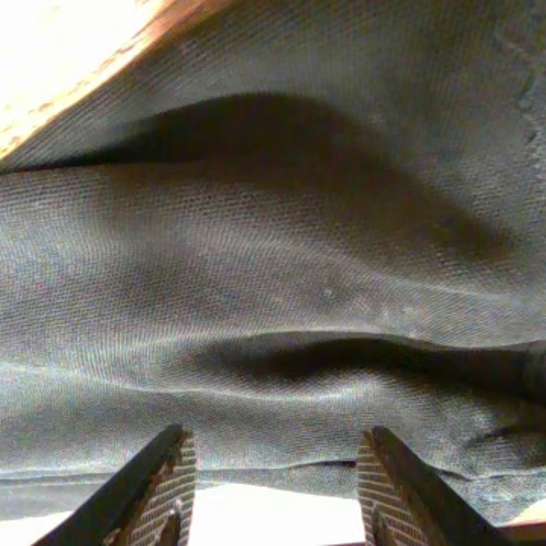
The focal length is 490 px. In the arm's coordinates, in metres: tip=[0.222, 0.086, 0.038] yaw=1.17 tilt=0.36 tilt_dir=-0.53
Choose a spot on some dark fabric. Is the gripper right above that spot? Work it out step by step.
Dark fabric: pixel (314, 243)
Spot straight below the gripper: (281, 324)
Error right in the picture ≈ 0.006 m
Error up in the picture ≈ 0.023 m
Picture right, in the arm's axes = (cos(yaw), sin(yaw)) = (cos(1.17), sin(1.17)) = (0.390, 0.921)
Picture up, in the arm's axes = (-sin(yaw), cos(yaw)) = (-0.921, 0.390)
Move = error right × picture right + error up × picture up = 0.006 × (0.390, 0.921) + 0.023 × (-0.921, 0.390) = (-0.019, 0.014) m
New position = tip + move = (0.222, 0.086) + (-0.019, 0.014) = (0.203, 0.100) m
Length of the move = √((-0.019)² + 0.014²) = 0.024 m
Lined up (within 0.02 m)? 0.024 ≥ 0.02, so no
